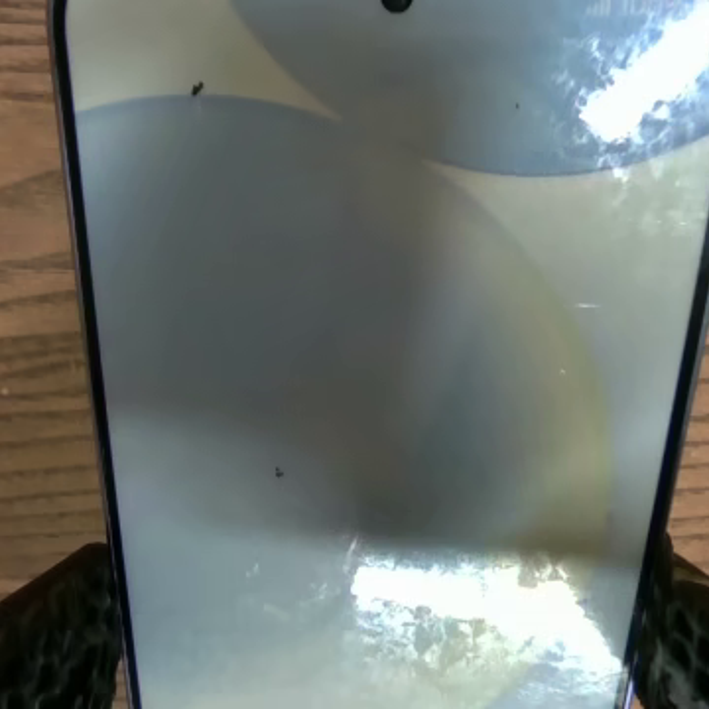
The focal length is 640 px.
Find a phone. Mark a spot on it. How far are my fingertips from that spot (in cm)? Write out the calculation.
Where the fingertips would meet: at (385, 582), depth: about 9.5 cm
Phone: at (400, 186), depth: about 7.0 cm
Ahead = object depth - fingertip depth = 7.0 - 9.5 = -2.5 cm
Right of the fingertips: about 0.2 cm
Down from the fingertips: about -5.2 cm
Straight-line distance = sqrt(ahead^2 + right^2 + down^2) = sqrt((-2.5)^2 + 0.2^2 + (-5.2)^2) = 5.8 cm
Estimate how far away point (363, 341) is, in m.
0.076
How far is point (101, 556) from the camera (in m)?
0.087
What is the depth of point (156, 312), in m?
0.076
